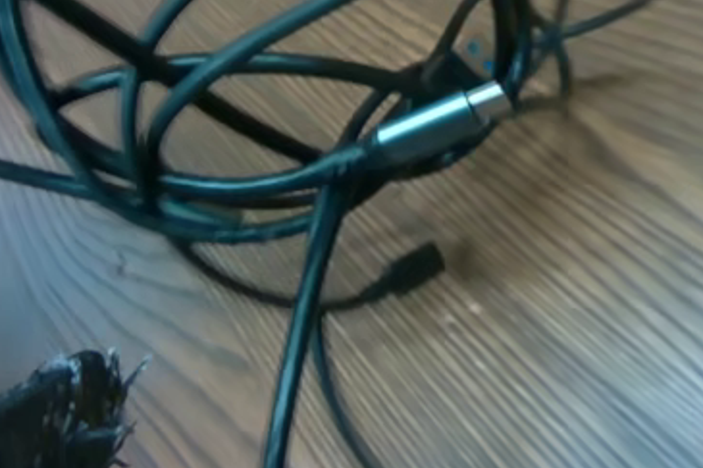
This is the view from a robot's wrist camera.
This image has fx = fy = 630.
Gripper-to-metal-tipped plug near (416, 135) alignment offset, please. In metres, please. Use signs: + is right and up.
[-0.007, +0.006]

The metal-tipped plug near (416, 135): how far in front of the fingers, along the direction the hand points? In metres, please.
0.084

